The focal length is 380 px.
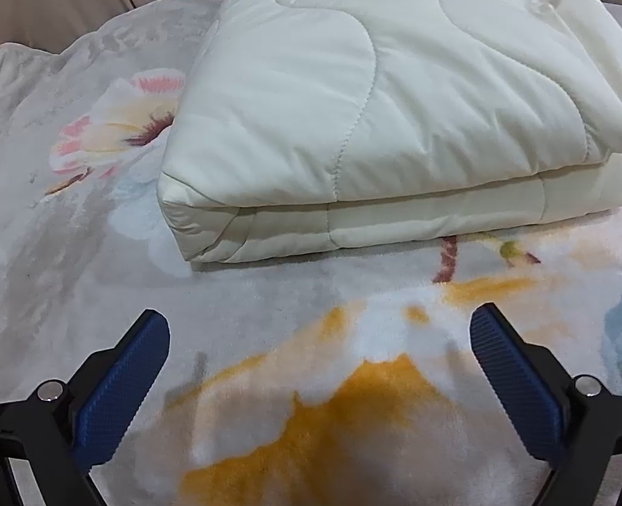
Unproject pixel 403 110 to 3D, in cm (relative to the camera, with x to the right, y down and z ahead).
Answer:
(3.5, -5.3, 13.3)

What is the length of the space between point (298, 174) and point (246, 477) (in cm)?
11.5

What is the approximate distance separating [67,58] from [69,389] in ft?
1.918

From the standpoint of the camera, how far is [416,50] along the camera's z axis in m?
0.130

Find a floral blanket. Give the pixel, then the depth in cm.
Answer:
(11, 292), 19.2 cm

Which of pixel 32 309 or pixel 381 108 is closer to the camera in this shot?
pixel 381 108

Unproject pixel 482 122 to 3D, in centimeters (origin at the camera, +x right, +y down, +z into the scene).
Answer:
(6.6, -4.8, 12.8)

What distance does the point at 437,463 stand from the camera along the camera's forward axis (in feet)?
0.370

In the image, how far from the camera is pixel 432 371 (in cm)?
13.9

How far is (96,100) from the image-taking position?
359mm

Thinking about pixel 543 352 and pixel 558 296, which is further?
pixel 558 296

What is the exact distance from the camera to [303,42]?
0.142 meters

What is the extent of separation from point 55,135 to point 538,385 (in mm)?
460

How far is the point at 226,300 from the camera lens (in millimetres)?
178

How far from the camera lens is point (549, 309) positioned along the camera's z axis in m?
0.145

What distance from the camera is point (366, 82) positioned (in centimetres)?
13.5

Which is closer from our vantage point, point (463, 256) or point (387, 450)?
point (387, 450)

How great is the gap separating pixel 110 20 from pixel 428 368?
0.586m
